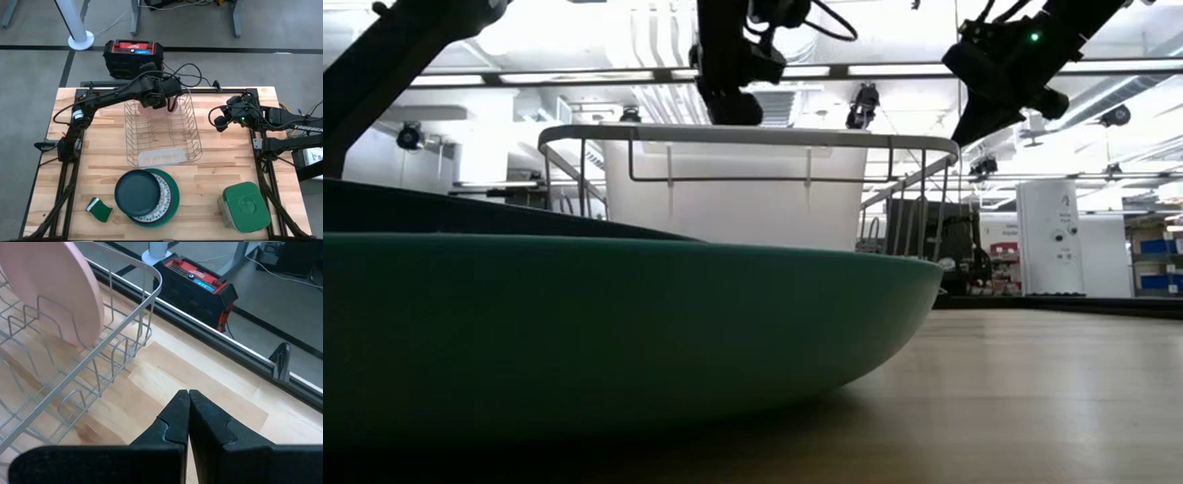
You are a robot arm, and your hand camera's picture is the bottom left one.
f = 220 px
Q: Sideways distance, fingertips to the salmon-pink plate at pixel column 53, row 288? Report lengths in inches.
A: Roughly 7in left.
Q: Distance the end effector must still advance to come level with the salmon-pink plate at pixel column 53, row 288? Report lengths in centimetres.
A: About 20cm along the axis.
